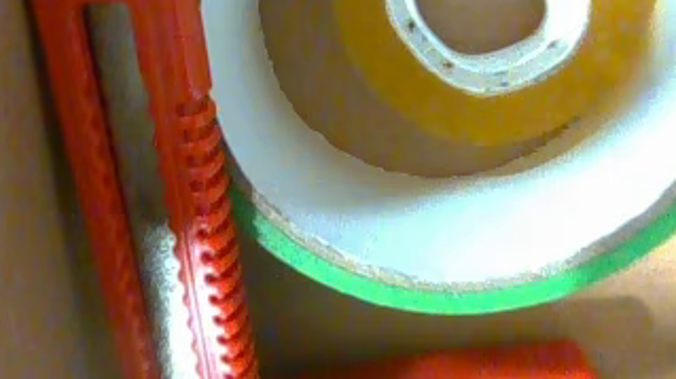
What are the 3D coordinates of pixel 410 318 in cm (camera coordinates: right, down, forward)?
(1.7, 3.2, 17.3)

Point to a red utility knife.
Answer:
(162, 210)

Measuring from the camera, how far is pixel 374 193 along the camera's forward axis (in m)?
0.138

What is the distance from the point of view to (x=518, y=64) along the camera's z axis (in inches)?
5.57

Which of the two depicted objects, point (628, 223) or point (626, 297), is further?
point (626, 297)

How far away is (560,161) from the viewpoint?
135 millimetres

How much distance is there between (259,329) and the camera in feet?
0.583

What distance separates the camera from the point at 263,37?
0.139m

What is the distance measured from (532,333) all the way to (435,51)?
0.248 ft

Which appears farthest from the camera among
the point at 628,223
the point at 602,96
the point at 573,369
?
the point at 573,369

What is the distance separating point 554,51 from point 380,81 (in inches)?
1.34

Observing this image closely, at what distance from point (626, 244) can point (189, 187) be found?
0.070 metres

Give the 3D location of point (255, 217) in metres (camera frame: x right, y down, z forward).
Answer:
(-0.015, 0.005, 0.119)

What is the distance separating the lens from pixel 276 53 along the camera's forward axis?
0.141m

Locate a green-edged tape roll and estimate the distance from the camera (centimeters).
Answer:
(257,79), 13.6 centimeters

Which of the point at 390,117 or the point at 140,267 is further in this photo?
the point at 390,117

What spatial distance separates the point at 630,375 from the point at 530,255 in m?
0.078

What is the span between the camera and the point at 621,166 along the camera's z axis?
123 millimetres

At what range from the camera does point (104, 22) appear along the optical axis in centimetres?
10.2
